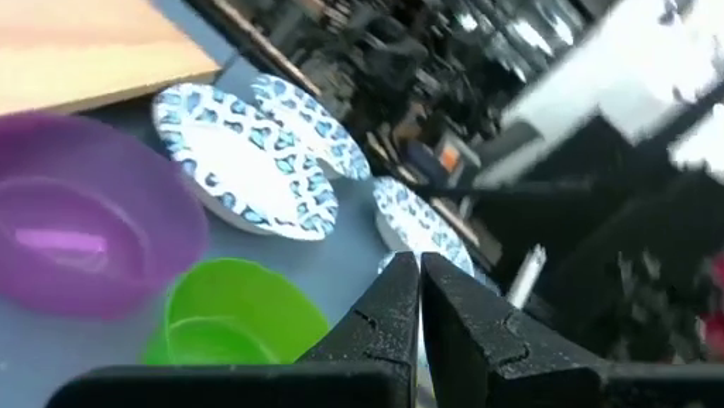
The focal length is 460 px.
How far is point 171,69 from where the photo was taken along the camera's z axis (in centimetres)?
41.3

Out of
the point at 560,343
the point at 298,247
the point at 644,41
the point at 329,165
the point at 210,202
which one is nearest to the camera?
the point at 560,343

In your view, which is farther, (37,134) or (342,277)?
(342,277)

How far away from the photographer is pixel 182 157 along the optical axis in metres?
0.342

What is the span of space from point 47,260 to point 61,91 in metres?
0.126

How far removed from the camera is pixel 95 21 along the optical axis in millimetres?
368

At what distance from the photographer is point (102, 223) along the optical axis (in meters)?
0.298

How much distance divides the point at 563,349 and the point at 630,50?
399.8 cm

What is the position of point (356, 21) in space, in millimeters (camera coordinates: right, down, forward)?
(-7, -236, 588)

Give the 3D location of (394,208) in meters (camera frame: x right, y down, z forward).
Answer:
(0.048, 0.006, 0.676)

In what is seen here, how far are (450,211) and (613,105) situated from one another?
3.152 m

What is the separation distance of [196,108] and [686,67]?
12.670 feet

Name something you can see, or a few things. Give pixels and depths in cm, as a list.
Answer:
- bowls (418, 225): 69.8 cm

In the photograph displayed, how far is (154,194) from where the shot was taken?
0.316m

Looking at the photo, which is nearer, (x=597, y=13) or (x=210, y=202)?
(x=210, y=202)

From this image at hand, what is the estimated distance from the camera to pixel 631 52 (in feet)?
10.907

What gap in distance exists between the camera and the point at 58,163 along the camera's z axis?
0.291 m

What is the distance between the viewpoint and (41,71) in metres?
0.284
